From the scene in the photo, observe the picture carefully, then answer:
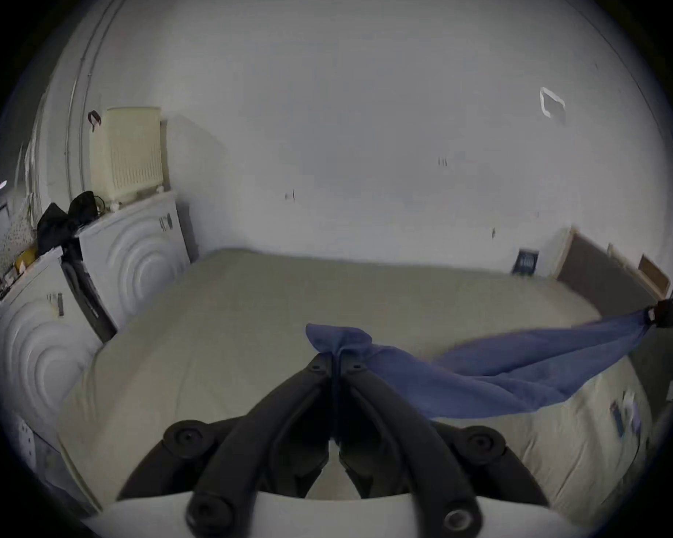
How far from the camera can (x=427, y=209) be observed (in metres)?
0.82

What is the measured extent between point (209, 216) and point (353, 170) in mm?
774

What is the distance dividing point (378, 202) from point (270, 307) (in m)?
0.59

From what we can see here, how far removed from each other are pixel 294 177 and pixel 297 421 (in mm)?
896

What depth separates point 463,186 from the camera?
74.1 cm

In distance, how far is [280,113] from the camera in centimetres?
68.7

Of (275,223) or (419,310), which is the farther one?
(275,223)

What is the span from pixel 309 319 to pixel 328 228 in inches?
18.83

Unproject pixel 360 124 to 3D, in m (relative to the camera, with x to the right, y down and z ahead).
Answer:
(0.094, -0.569, 0.683)

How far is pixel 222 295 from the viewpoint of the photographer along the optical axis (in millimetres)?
641

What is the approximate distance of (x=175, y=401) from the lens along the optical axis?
29.6cm

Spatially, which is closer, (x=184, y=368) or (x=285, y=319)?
(x=184, y=368)

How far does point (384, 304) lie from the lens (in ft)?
2.08

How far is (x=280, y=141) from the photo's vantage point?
0.75 meters

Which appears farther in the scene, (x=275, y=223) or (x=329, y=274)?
(x=275, y=223)

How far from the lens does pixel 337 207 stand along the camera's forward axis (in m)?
0.86

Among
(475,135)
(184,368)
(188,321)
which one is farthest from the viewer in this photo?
(475,135)

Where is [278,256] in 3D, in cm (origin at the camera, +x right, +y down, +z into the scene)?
(-26.2, -5.6, 91.9)

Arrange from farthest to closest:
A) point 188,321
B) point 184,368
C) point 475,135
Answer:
point 475,135
point 188,321
point 184,368

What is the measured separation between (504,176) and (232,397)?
1.24 m

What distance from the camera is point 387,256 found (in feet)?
3.10

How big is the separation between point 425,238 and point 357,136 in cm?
53.2

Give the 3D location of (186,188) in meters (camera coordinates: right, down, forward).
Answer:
(-0.817, -0.441, 0.882)
